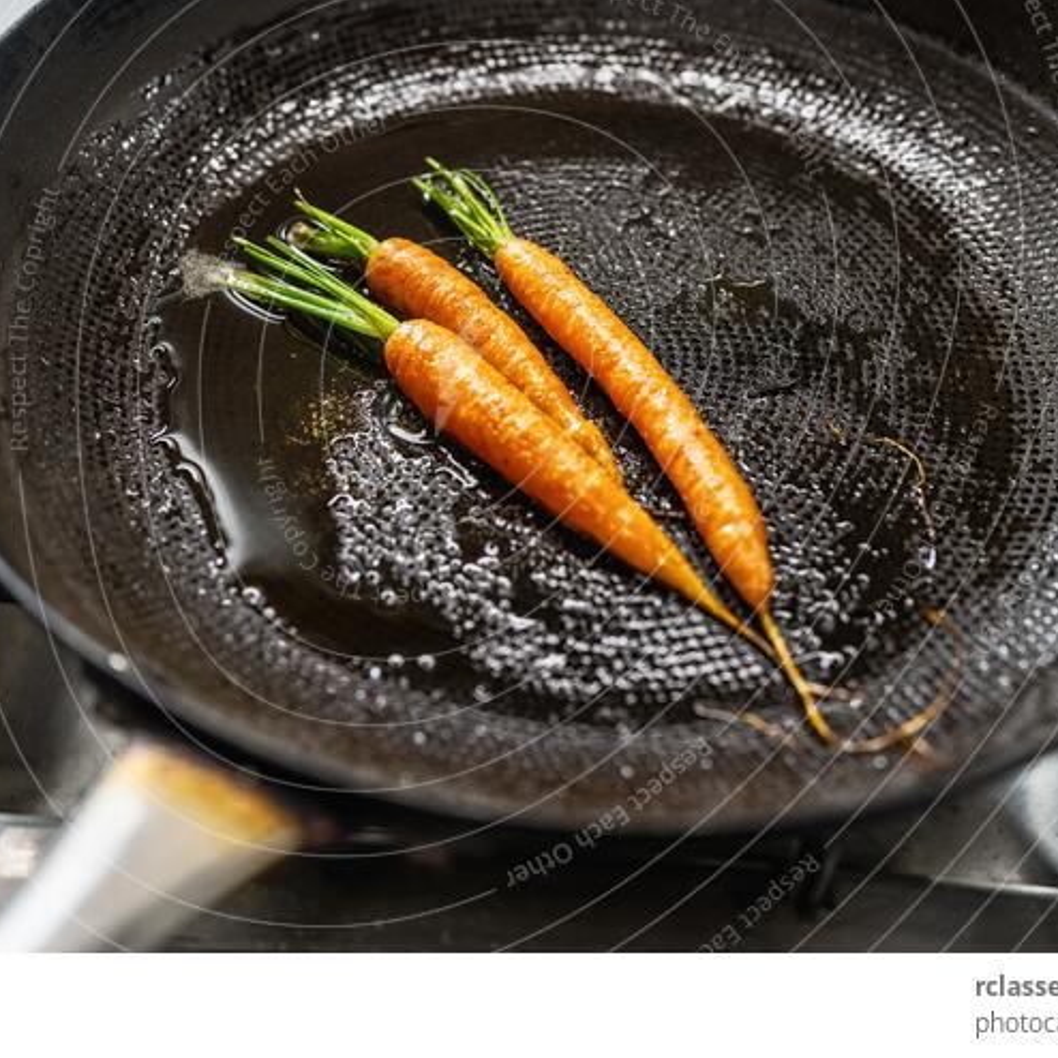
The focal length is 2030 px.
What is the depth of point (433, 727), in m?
0.398
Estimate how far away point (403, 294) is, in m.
0.470
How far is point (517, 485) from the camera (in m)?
0.436
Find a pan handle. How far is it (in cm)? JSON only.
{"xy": [148, 855], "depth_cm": 39.1}
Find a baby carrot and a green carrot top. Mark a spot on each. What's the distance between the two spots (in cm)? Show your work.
Baby carrot: pixel (630, 399), depth ≈ 44.9 cm
Green carrot top: pixel (305, 290), depth ≈ 47.1 cm
Offset in the image plane ≈ 7.8 cm
Depth offset = 47.1 − 44.9 = 2.2 cm
Distance = √(offset in the image plane² + depth offset²) = √(7.8² + 2.2²) = 8.1 cm
